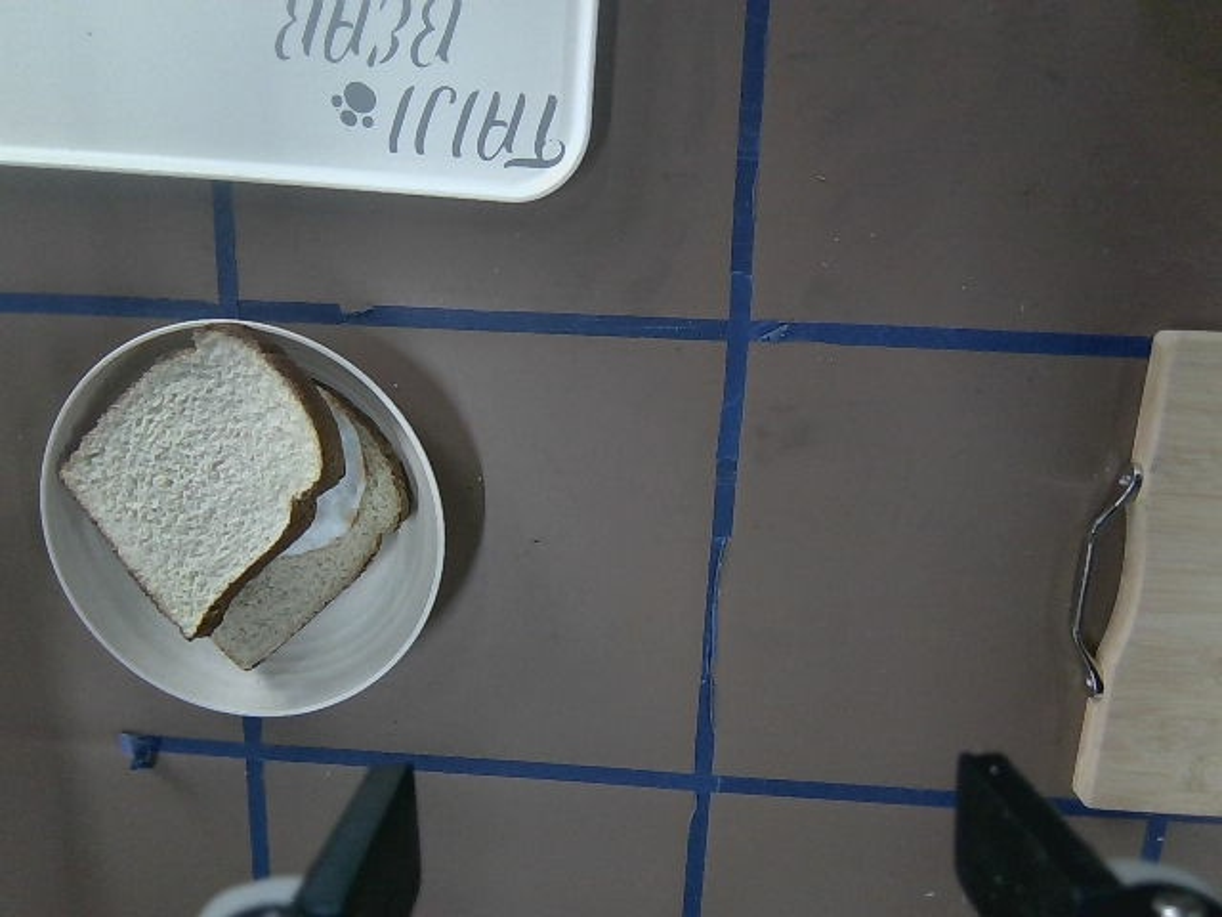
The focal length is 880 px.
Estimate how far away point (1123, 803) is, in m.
0.442
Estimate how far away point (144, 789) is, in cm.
49.6
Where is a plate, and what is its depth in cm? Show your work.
Pixel: (367, 629)
Edges: (93, 368), (390, 665)
Size in the image = √((390 − 93)² + (665 − 368)²) = 420 px
Real size ≈ 20.0 cm
Depth = focal length × real size ÷ size in the image = 880 × 20.0 ÷ 420 = 41.9 cm
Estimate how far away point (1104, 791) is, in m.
0.441
